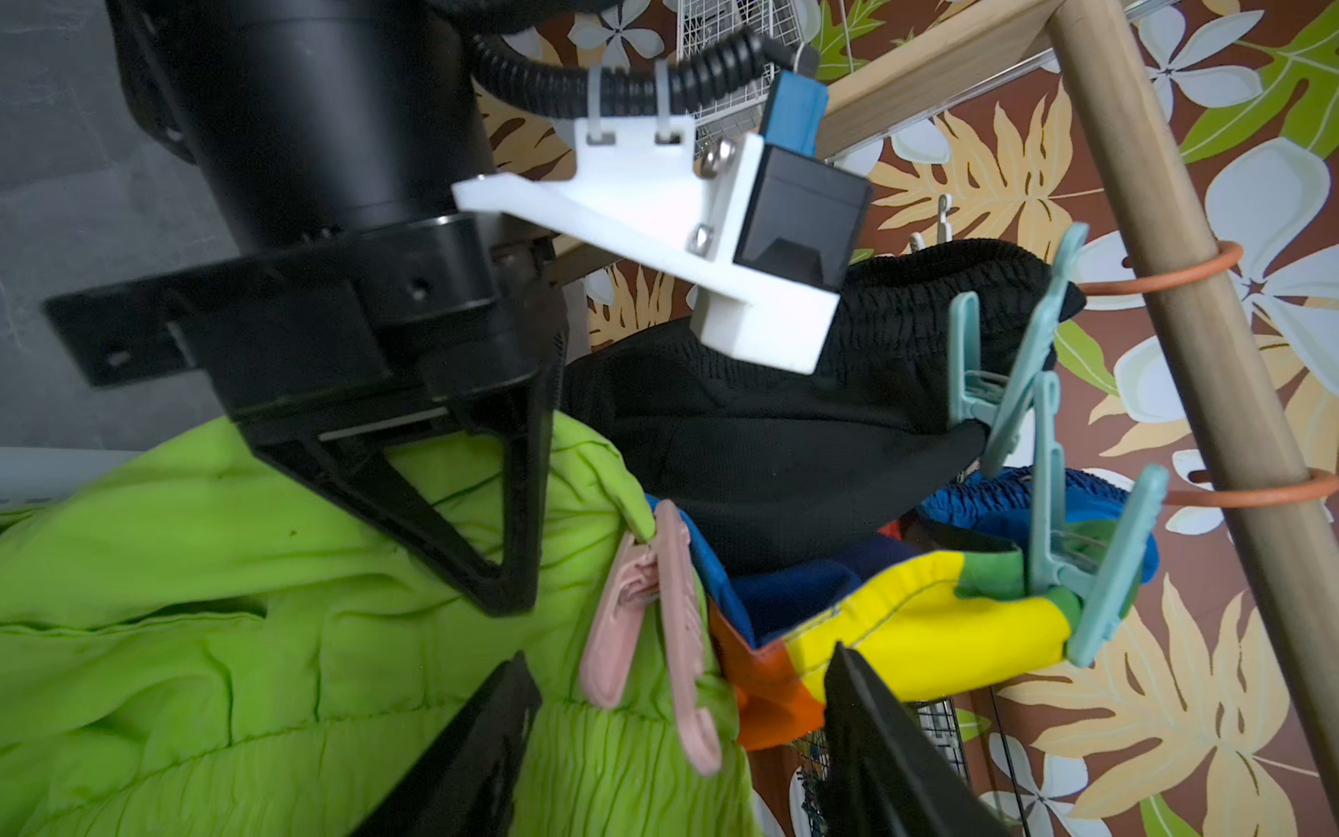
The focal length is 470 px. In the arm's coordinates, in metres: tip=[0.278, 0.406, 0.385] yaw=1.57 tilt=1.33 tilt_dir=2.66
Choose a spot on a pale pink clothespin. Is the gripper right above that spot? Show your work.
Pale pink clothespin: pixel (685, 622)
Spot straight below the gripper: (600, 692)
Offset right in the picture ≈ 0.002 m
Offset up in the picture ≈ 0.013 m
Picture right, in the arm's axes = (cos(yaw), sin(yaw)) = (cos(1.57), sin(1.57)) = (0.001, 1.000)
Picture up, in the arm's axes = (-sin(yaw), cos(yaw)) = (-1.000, 0.001)
Move = offset right × picture right + offset up × picture up = 0.002 × (0.001, 1.000) + 0.013 × (-1.000, 0.001) = (-0.013, 0.002) m
Target = tip + move = (0.278, 0.406) + (-0.013, 0.002) = (0.265, 0.408) m
Length of the move = √((-0.013)² + 0.002²) = 0.013 m
Lined up (within 0.02 m)? 0.013 < 0.02, so yes
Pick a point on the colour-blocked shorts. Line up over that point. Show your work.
Colour-blocked shorts: pixel (929, 615)
Spot straight below the gripper: (600, 692)
Offset right in the picture ≈ 0.057 m
Offset up in the picture ≈ 0.020 m
Picture right, in the arm's axes = (cos(yaw), sin(yaw)) = (cos(1.57), sin(1.57)) = (0.001, 1.000)
Picture up, in the arm's axes = (-sin(yaw), cos(yaw)) = (-1.000, 0.001)
Move = offset right × picture right + offset up × picture up = 0.057 × (0.001, 1.000) + 0.020 × (-1.000, 0.001) = (-0.020, 0.057) m
Target = tip + move = (0.278, 0.406) + (-0.020, 0.057) = (0.258, 0.463) m
Length of the move = √((-0.020)² + 0.057²) = 0.060 m
Lined up before the move (within 0.02 m)? 0.060 ≥ 0.02, so no
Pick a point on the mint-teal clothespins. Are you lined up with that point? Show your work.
Mint-teal clothespins: pixel (1033, 347)
Spot straight below the gripper: (600, 692)
Offset right in the picture ≈ 0.053 m
Offset up in the picture ≈ 0.088 m
Picture right, in the arm's axes = (cos(yaw), sin(yaw)) = (cos(1.57), sin(1.57)) = (0.001, 1.000)
Picture up, in the arm's axes = (-sin(yaw), cos(yaw)) = (-1.000, 0.001)
Move = offset right × picture right + offset up × picture up = 0.053 × (0.001, 1.000) + 0.088 × (-1.000, 0.001) = (-0.088, 0.053) m
Target = tip + move = (0.278, 0.406) + (-0.088, 0.053) = (0.190, 0.459) m
Length of the move = √((-0.088)² + 0.053²) = 0.103 m
Lined up (within 0.02 m)? 0.103 ≥ 0.02, so no
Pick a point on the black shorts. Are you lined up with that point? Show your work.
Black shorts: pixel (761, 434)
Spot straight below the gripper: (600, 692)
Offset right in the picture ≈ 0.080 m
Offset up in the picture ≈ 0.099 m
Picture right, in the arm's axes = (cos(yaw), sin(yaw)) = (cos(1.57), sin(1.57)) = (0.001, 1.000)
Picture up, in the arm's axes = (-sin(yaw), cos(yaw)) = (-1.000, 0.001)
Move = offset right × picture right + offset up × picture up = 0.080 × (0.001, 1.000) + 0.099 × (-1.000, 0.001) = (-0.099, 0.080) m
Target = tip + move = (0.278, 0.406) + (-0.099, 0.080) = (0.179, 0.486) m
Length of the move = √((-0.099)² + 0.080²) = 0.127 m
Lined up (within 0.02 m)? 0.127 ≥ 0.02, so no
